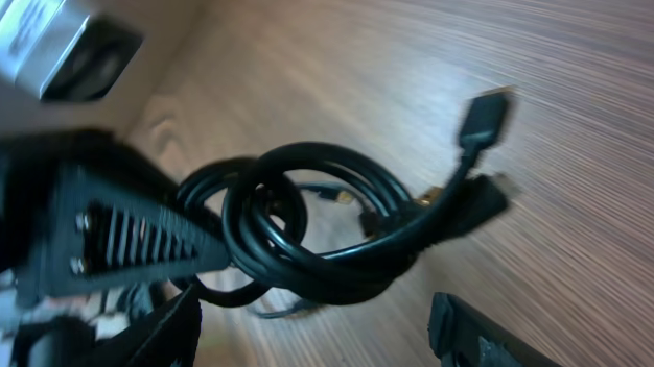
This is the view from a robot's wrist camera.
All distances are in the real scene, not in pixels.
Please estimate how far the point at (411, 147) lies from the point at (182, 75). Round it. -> 54 centimeters.
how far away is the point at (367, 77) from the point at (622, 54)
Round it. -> 20 centimeters.
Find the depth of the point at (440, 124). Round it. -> 29 centimeters.
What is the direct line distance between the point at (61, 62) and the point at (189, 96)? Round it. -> 53 centimeters.
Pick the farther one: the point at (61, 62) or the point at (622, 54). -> The point at (622, 54).
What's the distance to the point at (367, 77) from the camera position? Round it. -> 35 centimeters.
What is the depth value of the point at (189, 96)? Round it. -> 62 centimeters.
